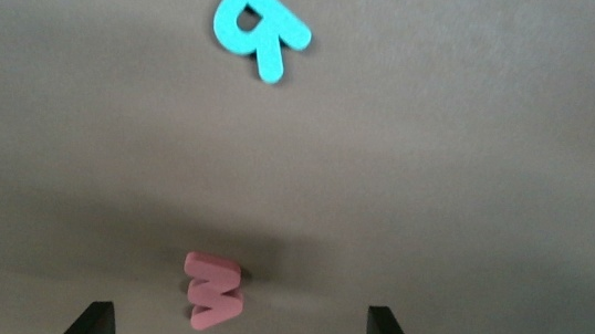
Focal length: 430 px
The gap between the jaw tips and the small blue letter at (279, 25) is about 11 cm.
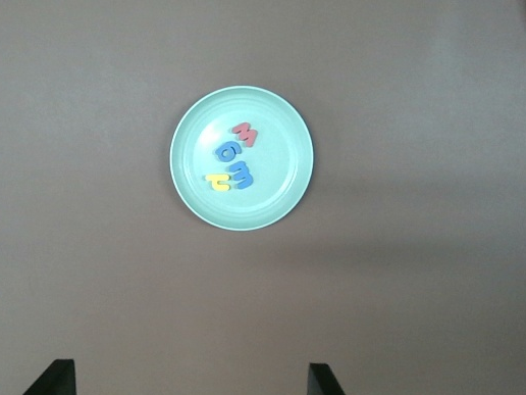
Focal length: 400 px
The gap between the jaw tips and the blue plate at (242, 151) is about 44 cm.
